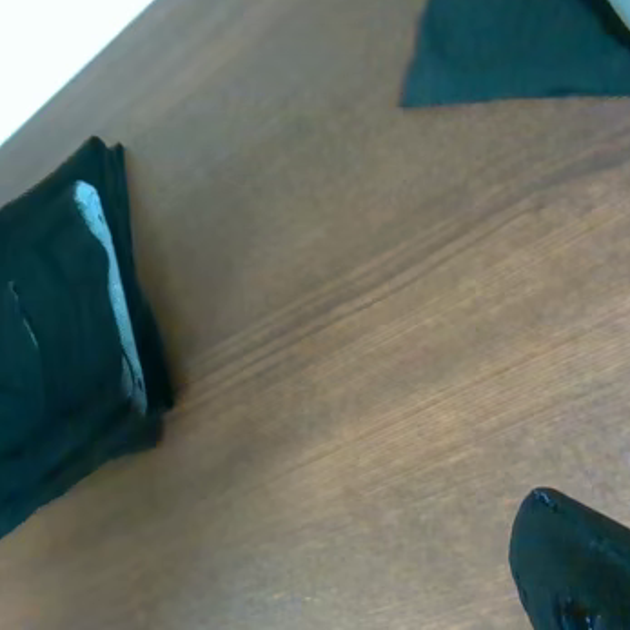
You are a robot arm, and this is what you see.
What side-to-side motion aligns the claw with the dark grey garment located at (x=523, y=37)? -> Right by 17.4 centimeters
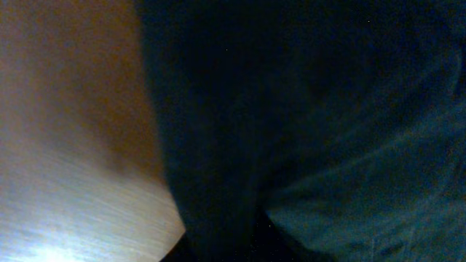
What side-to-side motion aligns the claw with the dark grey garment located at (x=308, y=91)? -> Right by 3.3 centimeters
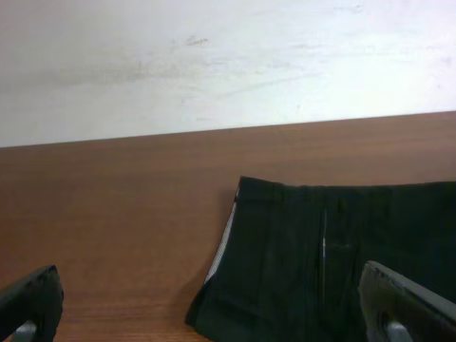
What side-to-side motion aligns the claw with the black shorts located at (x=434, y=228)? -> Right by 24.6 centimeters
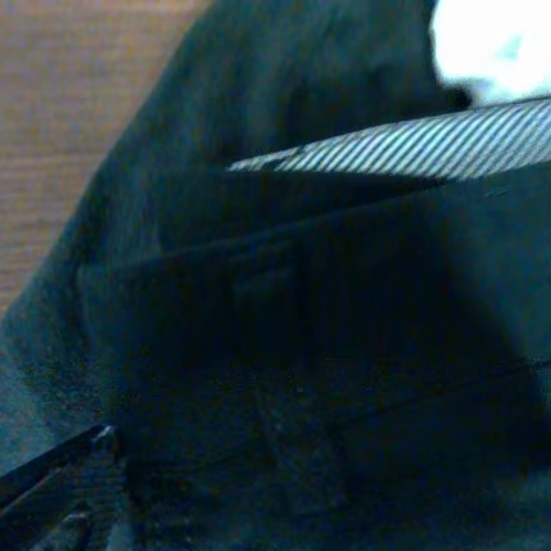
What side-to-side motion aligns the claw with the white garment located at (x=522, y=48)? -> Right by 4.9 centimeters
